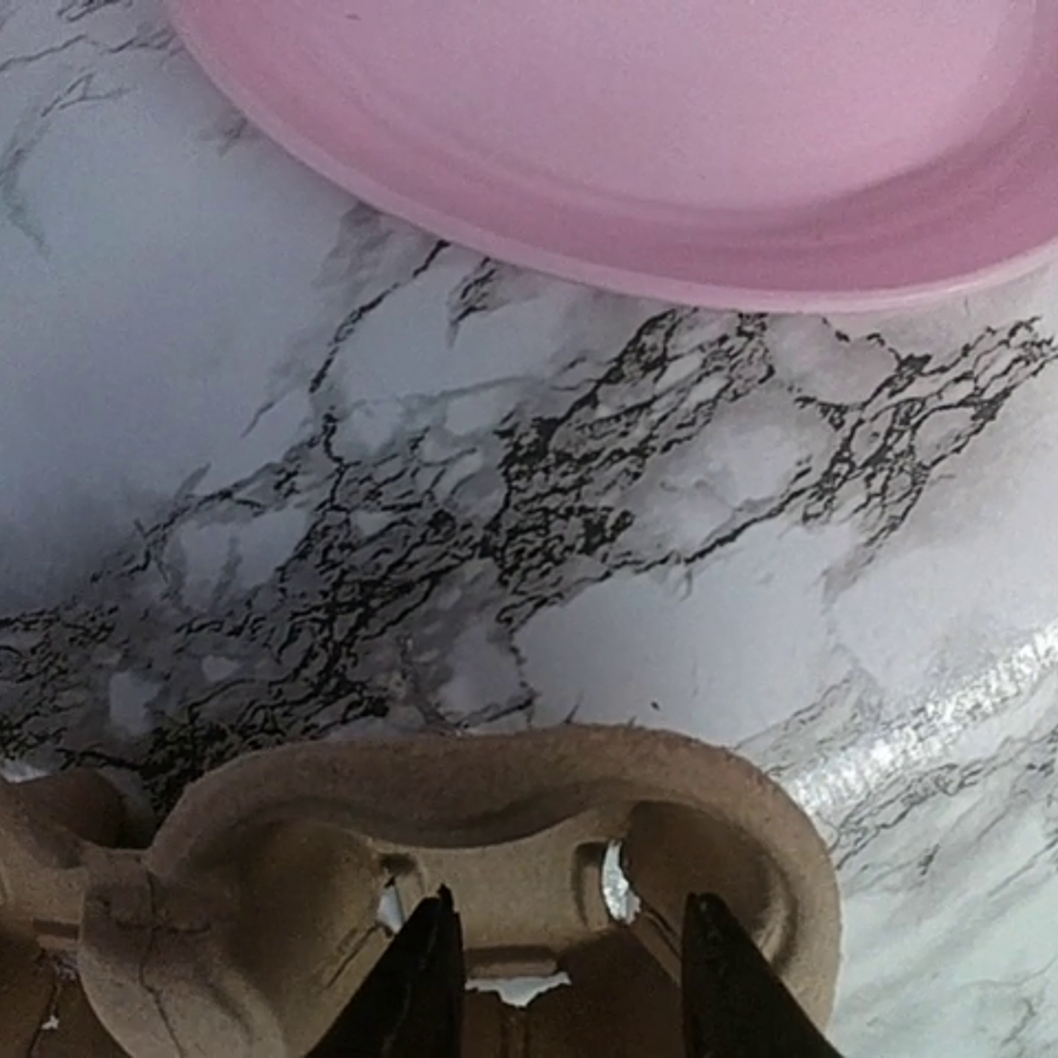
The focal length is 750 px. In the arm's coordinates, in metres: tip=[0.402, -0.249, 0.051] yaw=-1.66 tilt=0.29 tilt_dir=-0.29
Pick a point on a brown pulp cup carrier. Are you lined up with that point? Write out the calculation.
Brown pulp cup carrier: pixel (9, 935)
Spot straight below the gripper: (559, 795)
Offset right in the picture ≈ -0.140 m
Offset up in the picture ≈ -0.049 m
Picture right, in the arm's axes = (cos(yaw), sin(yaw)) = (cos(-1.66), sin(-1.66)) = (-0.089, -0.996)
Picture up, in the arm's axes = (-sin(yaw), cos(yaw)) = (0.996, -0.089)
Move = offset right · picture right + offset up · picture up = -0.140 · (-0.089, -0.996) + (-0.049) · (0.996, -0.089) = (-0.036, 0.144) m
Goal = tip + move = (0.402, -0.249) + (-0.036, 0.144) = (0.366, -0.105) m
Distance to move = √((-0.036)² + 0.144²) = 0.148 m
Lined up (within 0.02 m)? 0.148 ≥ 0.02, so no
